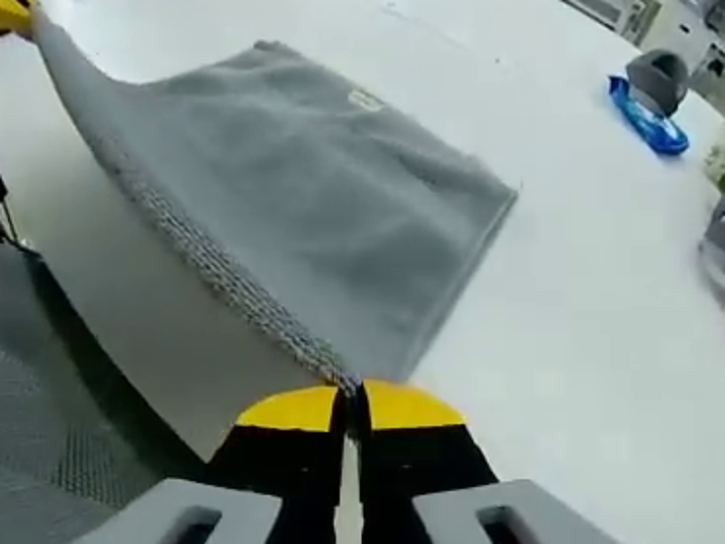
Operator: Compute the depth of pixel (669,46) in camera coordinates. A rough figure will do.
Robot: Somewhere near 174 cm.
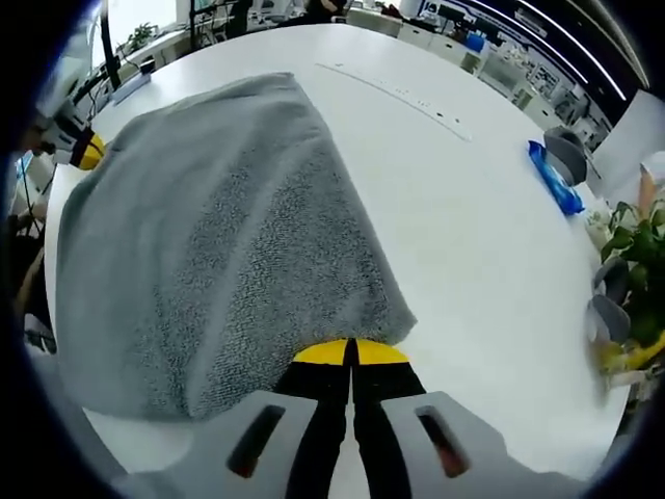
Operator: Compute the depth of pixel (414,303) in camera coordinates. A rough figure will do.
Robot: Somewhere near 14 cm.
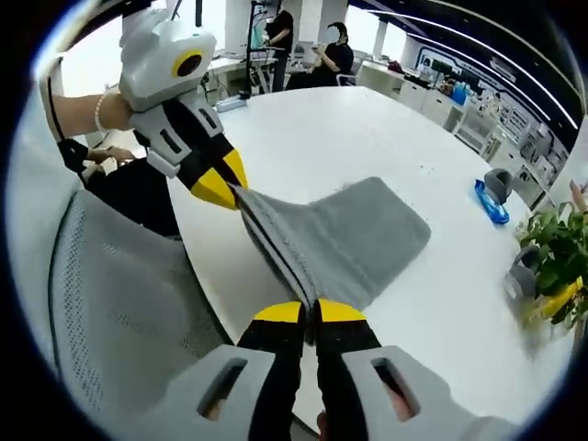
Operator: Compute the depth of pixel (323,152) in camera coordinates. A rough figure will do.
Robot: Somewhere near 45 cm.
